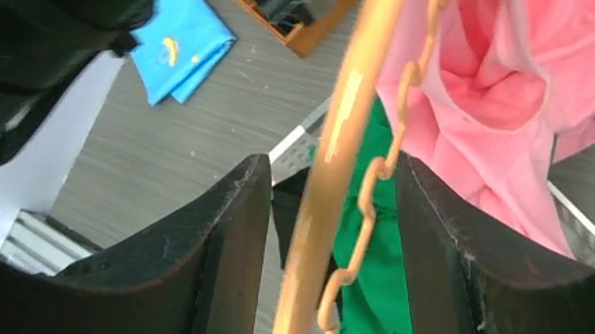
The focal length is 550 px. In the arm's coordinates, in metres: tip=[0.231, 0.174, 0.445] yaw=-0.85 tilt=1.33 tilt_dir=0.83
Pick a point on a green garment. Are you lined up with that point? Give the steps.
Green garment: pixel (376, 319)
Where the gripper would land if it went straight down: (331, 168)
Error right in the picture ≈ -0.105 m (measured in the arm's xy plane; from this camera angle, the point appears right of the landing spot)
Error up in the picture ≈ -0.020 m
Picture right, in the arm's axes = (cos(yaw), sin(yaw)) = (cos(-0.85), sin(-0.85)) = (0.660, -0.751)
Picture up, in the arm's axes = (-sin(yaw), cos(yaw)) = (0.751, 0.660)
Move = error right · picture right + error up · picture up = -0.105 · (0.660, -0.751) + (-0.020) · (0.751, 0.660) = (-0.084, 0.066) m
New position = tip + move = (0.231, 0.174) + (-0.084, 0.066) = (0.147, 0.240) m
Length of the move = √((-0.084)² + 0.066²) = 0.107 m
Lined up (within 0.02 m)? 0.107 ≥ 0.02, so no
